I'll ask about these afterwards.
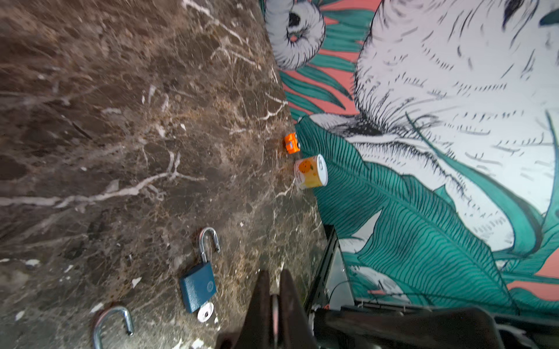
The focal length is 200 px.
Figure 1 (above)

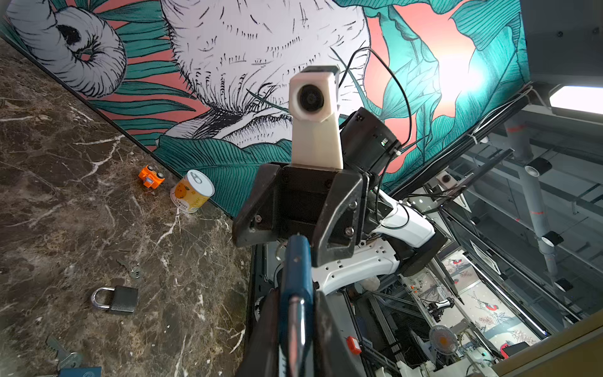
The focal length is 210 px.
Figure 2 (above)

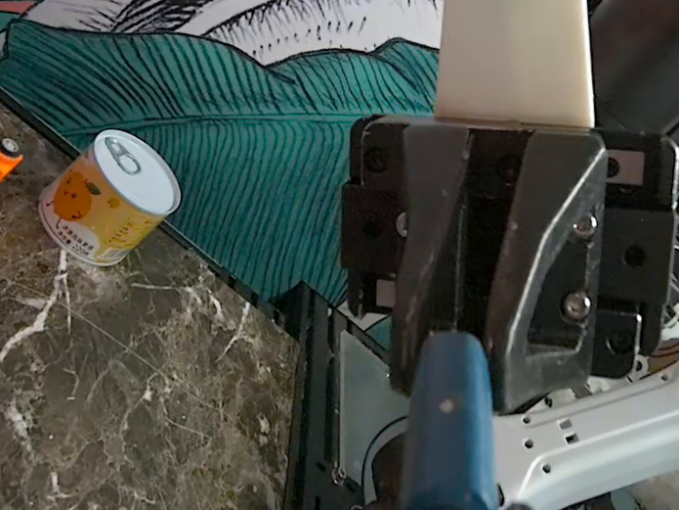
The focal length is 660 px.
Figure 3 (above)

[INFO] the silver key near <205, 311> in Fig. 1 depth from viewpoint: 8.8 in
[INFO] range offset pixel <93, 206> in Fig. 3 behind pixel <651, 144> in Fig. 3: 12.6 in
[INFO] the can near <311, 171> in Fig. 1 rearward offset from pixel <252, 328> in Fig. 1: 16.3 in
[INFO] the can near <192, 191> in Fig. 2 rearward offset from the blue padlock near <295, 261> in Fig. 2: 15.1 in
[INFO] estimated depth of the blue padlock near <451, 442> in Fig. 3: 3.6 in
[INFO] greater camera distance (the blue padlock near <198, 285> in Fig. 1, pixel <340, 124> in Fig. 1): pixel <340, 124> in Fig. 1
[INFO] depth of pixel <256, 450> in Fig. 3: 21.8 in
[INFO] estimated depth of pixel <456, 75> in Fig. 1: 17.4 in
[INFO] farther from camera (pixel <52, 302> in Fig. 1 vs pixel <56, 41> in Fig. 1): pixel <56, 41> in Fig. 1
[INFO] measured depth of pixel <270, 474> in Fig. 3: 21.7 in
